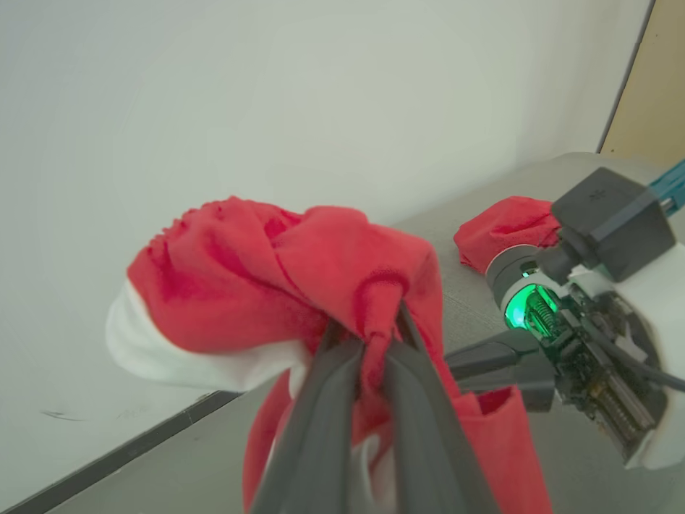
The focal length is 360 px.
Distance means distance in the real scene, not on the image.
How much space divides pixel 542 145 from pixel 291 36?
101.6 cm

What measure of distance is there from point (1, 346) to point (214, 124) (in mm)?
364

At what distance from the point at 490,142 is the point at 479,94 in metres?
0.170

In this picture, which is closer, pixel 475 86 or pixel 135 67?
pixel 135 67

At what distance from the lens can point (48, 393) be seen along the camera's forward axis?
48.9 centimetres

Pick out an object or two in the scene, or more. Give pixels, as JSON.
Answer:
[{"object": "white panel", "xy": [153, 358]}]

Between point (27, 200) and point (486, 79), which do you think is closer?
point (27, 200)

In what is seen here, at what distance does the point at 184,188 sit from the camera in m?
0.479

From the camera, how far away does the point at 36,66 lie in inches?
13.15

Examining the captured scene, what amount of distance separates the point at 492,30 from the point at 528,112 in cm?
35.8

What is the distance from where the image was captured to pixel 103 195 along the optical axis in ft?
1.395

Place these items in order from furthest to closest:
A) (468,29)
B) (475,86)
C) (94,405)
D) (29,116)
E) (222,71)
(475,86)
(468,29)
(94,405)
(222,71)
(29,116)

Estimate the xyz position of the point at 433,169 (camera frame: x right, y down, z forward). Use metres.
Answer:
(0.215, -0.207, 0.809)

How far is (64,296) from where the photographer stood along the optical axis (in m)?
0.448

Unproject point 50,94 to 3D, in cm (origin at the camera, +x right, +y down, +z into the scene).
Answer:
(-28.7, -15.9, 35.1)

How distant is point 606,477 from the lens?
1.115ft

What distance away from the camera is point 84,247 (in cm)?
43.7

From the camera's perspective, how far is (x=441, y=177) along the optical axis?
33.23 inches
